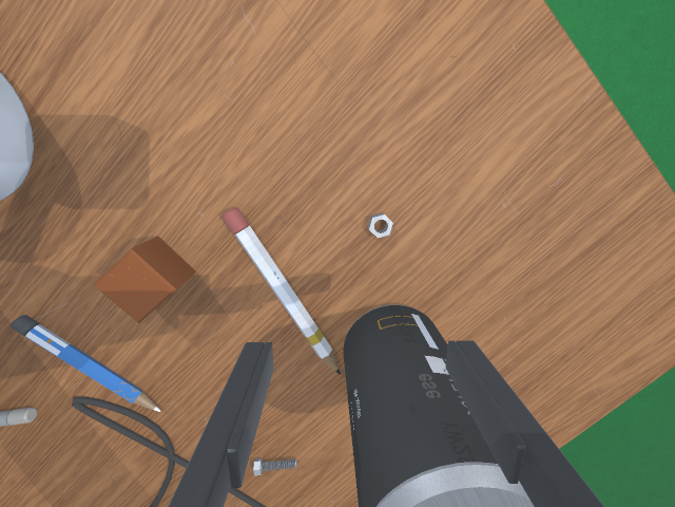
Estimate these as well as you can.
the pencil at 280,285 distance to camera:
19.6 cm.
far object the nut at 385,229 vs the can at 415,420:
The nut.
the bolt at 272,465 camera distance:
24.1 cm.
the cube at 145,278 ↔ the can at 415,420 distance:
14.8 cm.
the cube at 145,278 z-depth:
17.0 cm.
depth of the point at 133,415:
22.6 cm.
